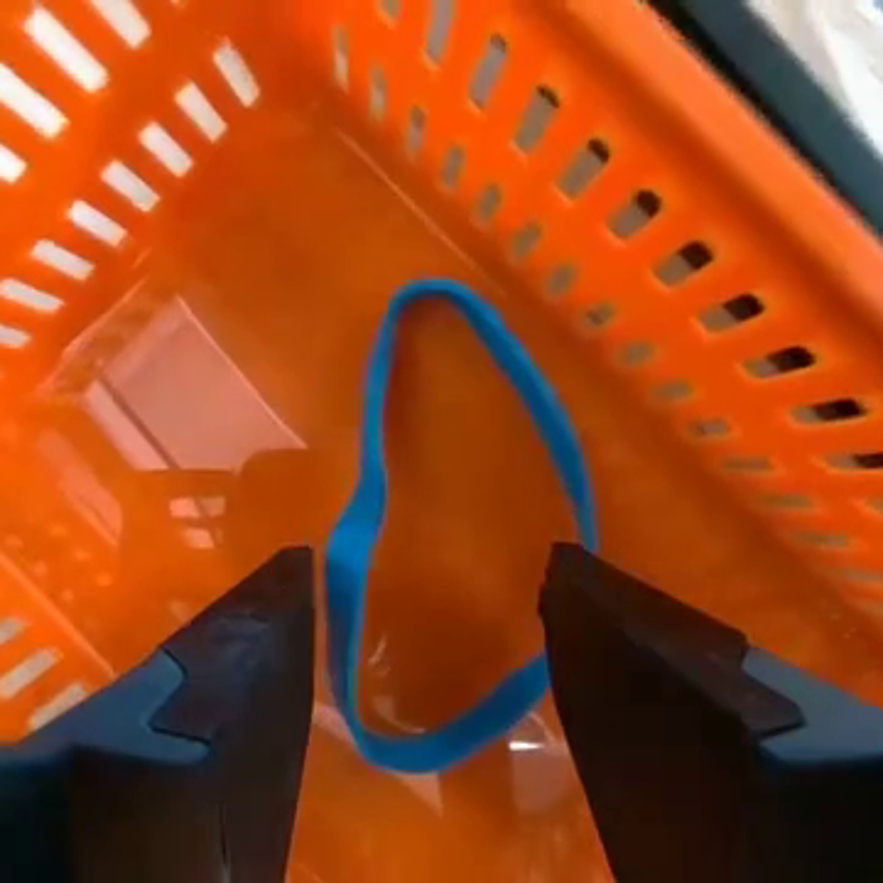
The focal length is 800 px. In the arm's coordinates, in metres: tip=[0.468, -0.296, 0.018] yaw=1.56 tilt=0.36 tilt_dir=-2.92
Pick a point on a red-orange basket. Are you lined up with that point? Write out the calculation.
Red-orange basket: at (55, 293)
Spot straight below the gripper: (439, 562)
Gap right in the picture: about -0.055 m
Gap up in the picture: about 0.040 m
Picture right, in the arm's axes = (cos(yaw), sin(yaw)) = (cos(1.56), sin(1.56)) = (0.011, 1.000)
Picture up, in the arm's axes = (-sin(yaw), cos(yaw)) = (-1.000, 0.011)
Move = gap right * picture right + gap up * picture up = -0.055 * (0.011, 1.000) + 0.040 * (-1.000, 0.011) = (-0.041, -0.055) m
Target = tip + move = (0.468, -0.296) + (-0.041, -0.055) = (0.427, -0.351) m
Length of the move = sqrt((-0.041)^2 + (-0.055)^2) = 0.069 m
Lined up (within 0.02 m)? 0.069 >= 0.02, so no
